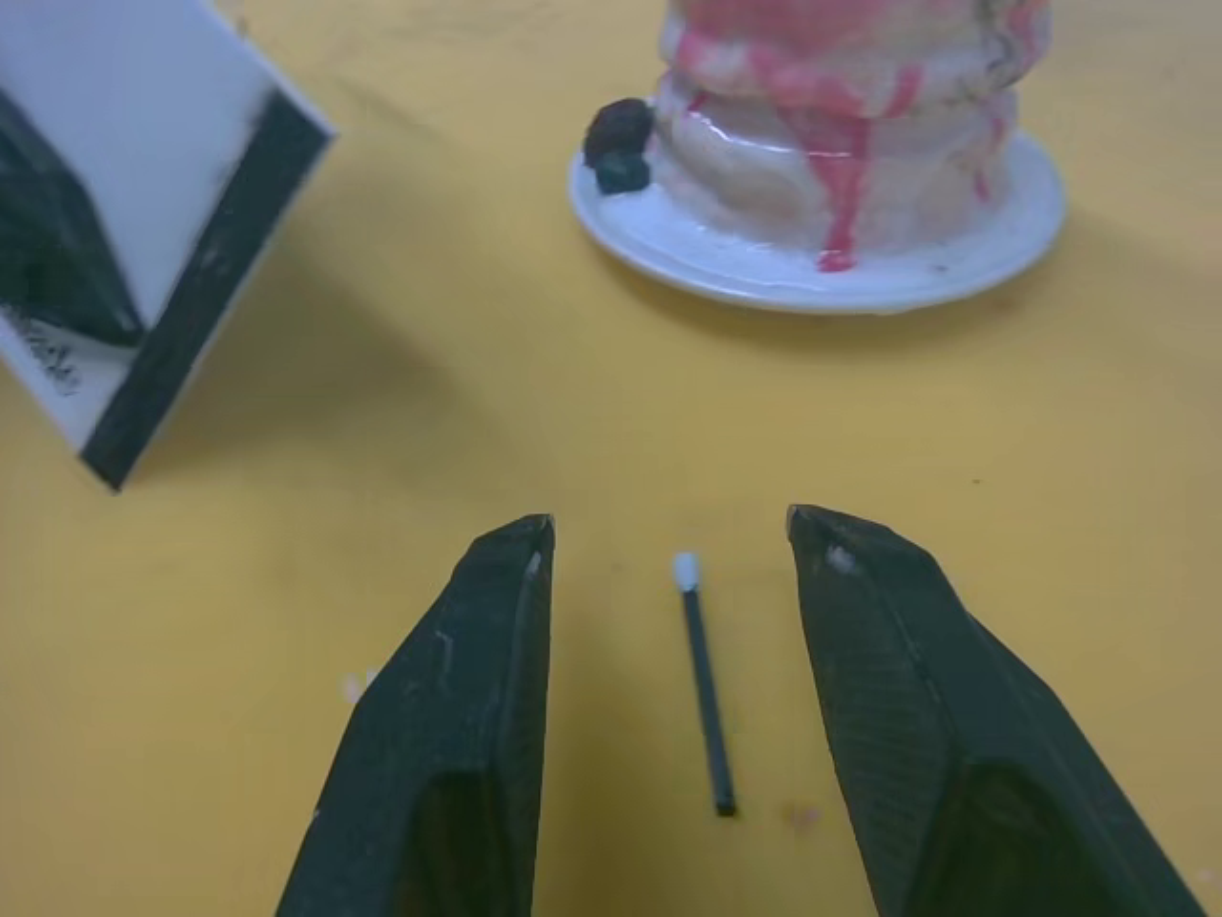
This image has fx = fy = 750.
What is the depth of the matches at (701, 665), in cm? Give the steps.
Actual span ~ 4.1 cm
Endpoints: (684, 552), (725, 816)
Span in the image = sqrt((725 - 684)**2 + (816 - 552)**2) = 267 px
Distance = focal length * actual span / span in the image = 750 * 4.1 / 267 = 11.5 cm
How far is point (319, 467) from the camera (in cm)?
14.2
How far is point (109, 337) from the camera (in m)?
0.127
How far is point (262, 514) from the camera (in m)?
0.135
